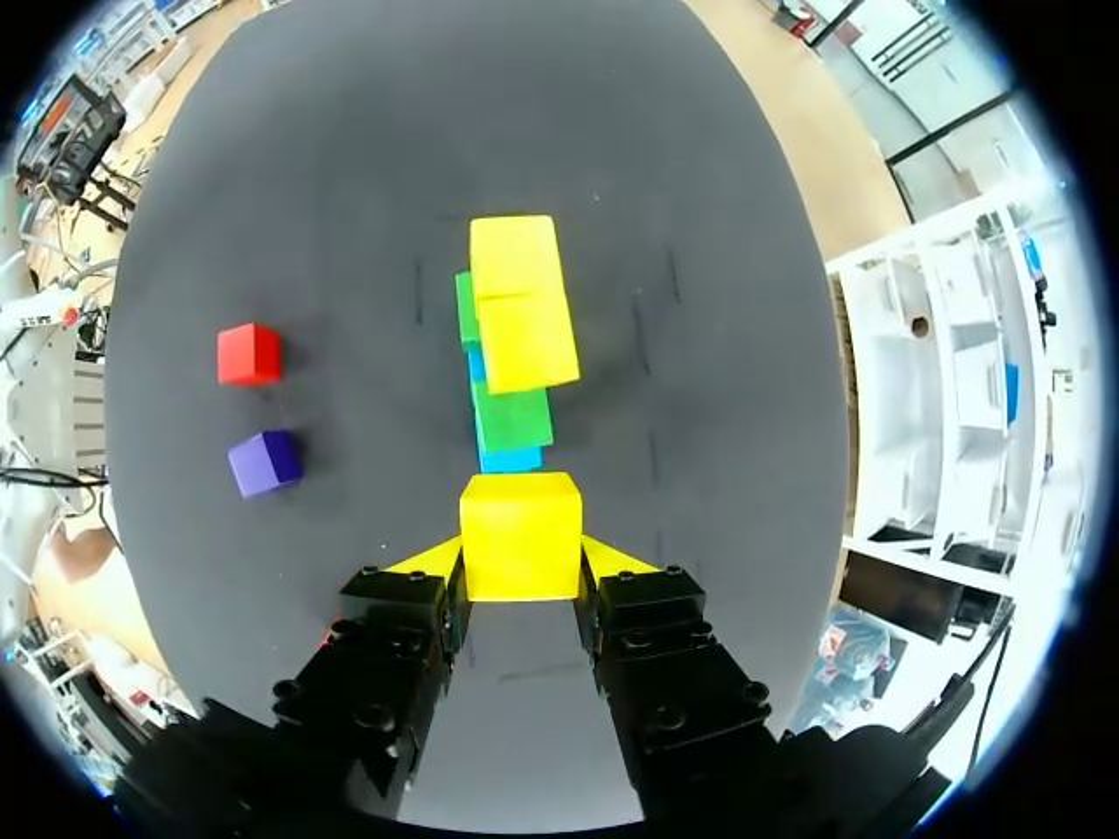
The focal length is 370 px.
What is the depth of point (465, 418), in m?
0.201
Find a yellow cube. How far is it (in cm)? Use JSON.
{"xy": [521, 520], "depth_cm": 8.4}
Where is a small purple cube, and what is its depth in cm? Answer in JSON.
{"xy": [266, 462], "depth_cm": 15.7}
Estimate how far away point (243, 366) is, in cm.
15.6
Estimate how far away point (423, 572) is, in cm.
7.4
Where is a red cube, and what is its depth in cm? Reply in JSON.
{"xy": [250, 357], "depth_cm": 15.7}
